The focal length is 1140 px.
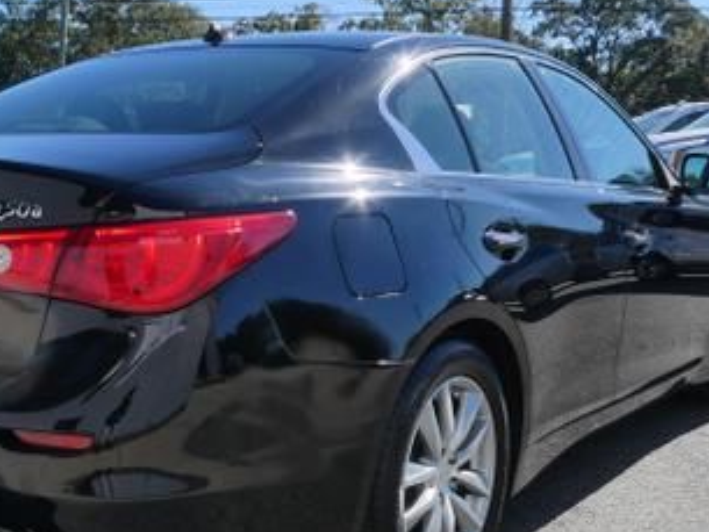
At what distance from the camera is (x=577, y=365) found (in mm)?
3828

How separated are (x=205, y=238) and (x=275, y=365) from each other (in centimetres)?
33

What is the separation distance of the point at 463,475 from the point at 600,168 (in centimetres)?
160

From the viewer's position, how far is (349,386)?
2701 mm

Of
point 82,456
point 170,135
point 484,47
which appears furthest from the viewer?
point 484,47

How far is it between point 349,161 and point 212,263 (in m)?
0.65

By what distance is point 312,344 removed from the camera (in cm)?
262

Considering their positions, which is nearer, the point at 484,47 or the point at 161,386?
the point at 161,386

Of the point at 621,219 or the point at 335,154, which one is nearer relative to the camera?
the point at 335,154

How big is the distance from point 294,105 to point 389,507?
42.2 inches

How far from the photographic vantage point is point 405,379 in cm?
285

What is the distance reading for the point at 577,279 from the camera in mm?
3770

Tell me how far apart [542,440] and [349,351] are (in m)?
1.19

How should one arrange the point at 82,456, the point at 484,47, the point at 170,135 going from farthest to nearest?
the point at 484,47
the point at 170,135
the point at 82,456

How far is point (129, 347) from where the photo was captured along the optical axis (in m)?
2.37

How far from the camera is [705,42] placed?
66.4 meters

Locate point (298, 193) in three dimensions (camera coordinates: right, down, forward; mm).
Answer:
(-133, -170, 2703)

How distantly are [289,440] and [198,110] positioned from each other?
101 centimetres

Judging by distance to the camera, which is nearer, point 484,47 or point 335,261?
point 335,261

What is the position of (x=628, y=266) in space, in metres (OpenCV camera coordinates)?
(0.96, 0.00, 4.20)

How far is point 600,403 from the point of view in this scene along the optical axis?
408 centimetres

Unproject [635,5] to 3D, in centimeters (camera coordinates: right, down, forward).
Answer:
(1615, -1510, 6933)

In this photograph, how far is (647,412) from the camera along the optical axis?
568cm
